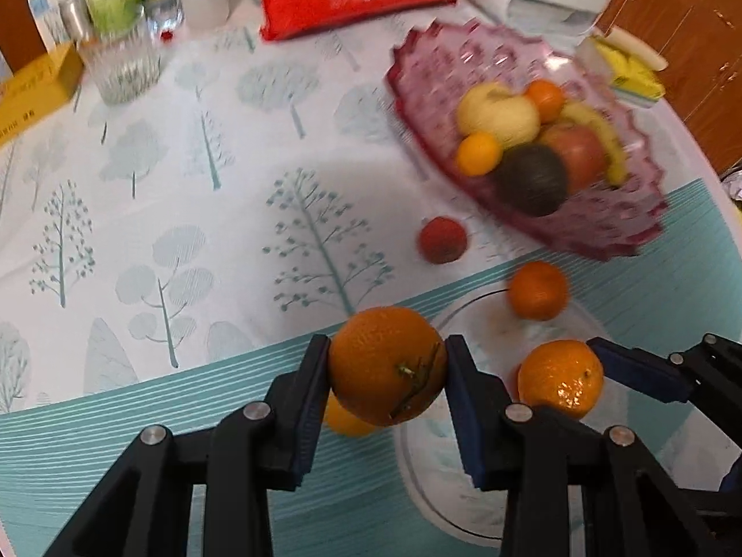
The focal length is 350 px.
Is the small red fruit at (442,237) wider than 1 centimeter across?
Yes
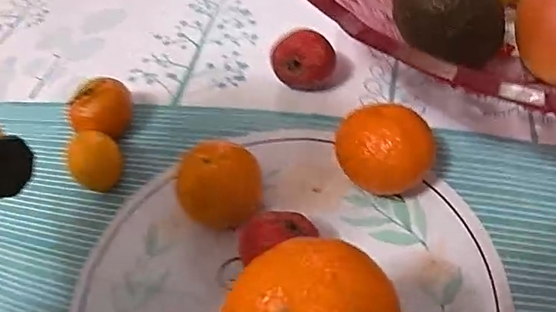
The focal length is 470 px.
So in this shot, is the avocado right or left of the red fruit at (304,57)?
Right
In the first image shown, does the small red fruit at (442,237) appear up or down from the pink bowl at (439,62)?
Down
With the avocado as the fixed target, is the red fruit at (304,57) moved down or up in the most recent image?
Up
